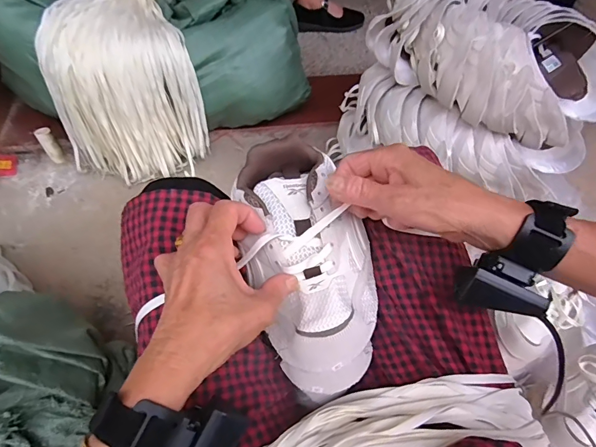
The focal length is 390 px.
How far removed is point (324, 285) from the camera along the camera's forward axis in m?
0.34

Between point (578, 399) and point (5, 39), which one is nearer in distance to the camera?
point (578, 399)

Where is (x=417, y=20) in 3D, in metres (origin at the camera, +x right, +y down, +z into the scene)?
(0.218, -0.360, 0.721)

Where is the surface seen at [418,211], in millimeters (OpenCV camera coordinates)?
(89, -8, 282)

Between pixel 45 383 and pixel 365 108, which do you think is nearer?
pixel 45 383

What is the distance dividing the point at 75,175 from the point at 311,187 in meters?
0.78

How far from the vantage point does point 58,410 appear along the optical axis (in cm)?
51.9

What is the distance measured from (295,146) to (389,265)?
14.8 centimetres

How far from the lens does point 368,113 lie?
2.573ft

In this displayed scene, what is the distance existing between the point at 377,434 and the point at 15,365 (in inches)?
18.25

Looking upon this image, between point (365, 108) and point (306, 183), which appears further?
point (365, 108)

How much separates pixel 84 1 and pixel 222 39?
250mm

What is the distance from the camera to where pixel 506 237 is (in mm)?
270

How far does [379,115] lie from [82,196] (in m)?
0.67

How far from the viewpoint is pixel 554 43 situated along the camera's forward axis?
75.7 centimetres

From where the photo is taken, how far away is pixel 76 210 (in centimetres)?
89.7

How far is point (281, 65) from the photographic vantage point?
0.89m

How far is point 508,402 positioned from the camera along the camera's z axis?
1.074 feet

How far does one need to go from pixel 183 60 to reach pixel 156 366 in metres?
0.70

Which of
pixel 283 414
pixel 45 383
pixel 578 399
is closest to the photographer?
pixel 283 414

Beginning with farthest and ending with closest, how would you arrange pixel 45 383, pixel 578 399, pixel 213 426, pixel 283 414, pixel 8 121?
pixel 8 121
pixel 578 399
pixel 45 383
pixel 283 414
pixel 213 426

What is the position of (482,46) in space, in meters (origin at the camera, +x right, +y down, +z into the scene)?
(0.310, -0.292, 0.661)

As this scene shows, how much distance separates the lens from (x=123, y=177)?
0.90 metres
